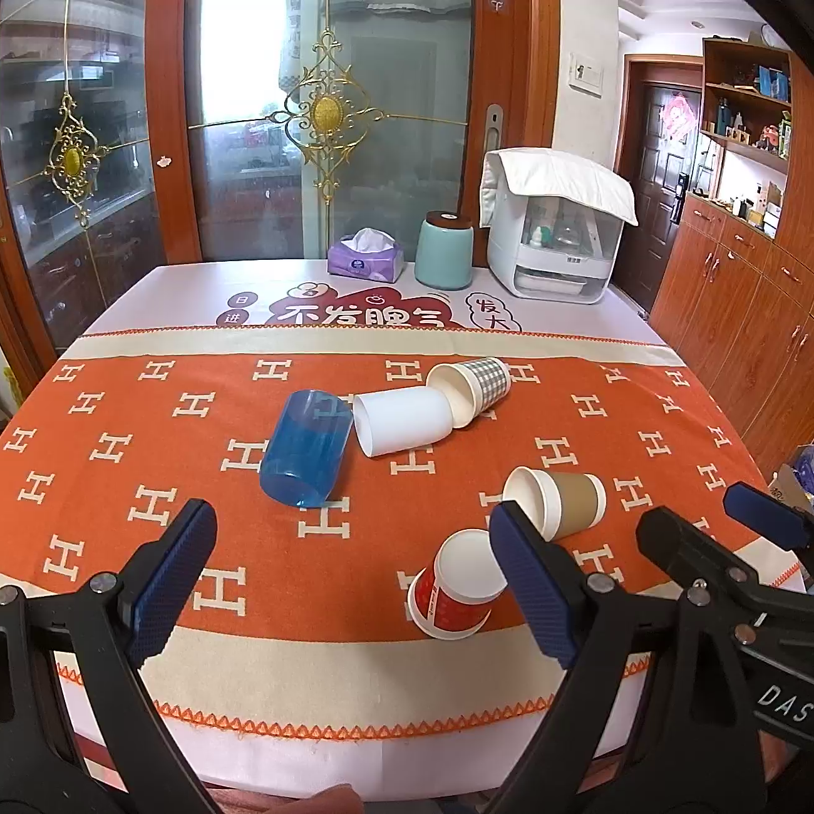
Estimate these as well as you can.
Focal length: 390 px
Once the image is turned upside down by a half-turn rotation, is the blue plastic cup at (300, 464) on the left or right of the white appliance at (553, 210)?
Answer:
Right.
To push the red paper cup at (449, 597) away from the blue plastic cup at (300, 464), should I put my hand on the right or left side of the red paper cup at (449, 597), as seen from the camera?
Answer:
Left.
Under the convention that brightness falls off with distance from the lens in a depth image, which object shows up more brightly, the white appliance at (553, 210) or the red paper cup at (449, 597)?
Answer:
The red paper cup.
